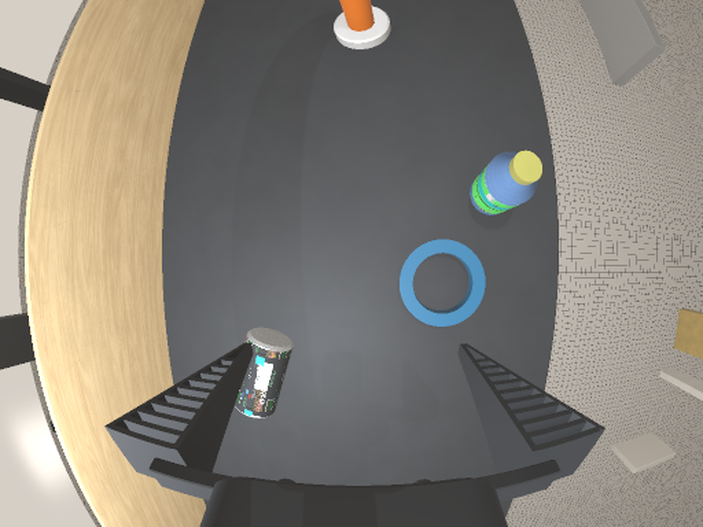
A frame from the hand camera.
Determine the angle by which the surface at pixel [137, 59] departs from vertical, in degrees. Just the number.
0
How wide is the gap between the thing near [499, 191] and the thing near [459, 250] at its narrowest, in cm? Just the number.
5.2
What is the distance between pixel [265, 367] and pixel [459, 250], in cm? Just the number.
28.7
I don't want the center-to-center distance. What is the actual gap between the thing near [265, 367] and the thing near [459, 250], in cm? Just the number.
16.1
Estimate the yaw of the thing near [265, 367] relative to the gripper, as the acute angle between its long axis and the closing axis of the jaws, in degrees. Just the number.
72
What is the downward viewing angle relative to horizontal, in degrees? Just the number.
79
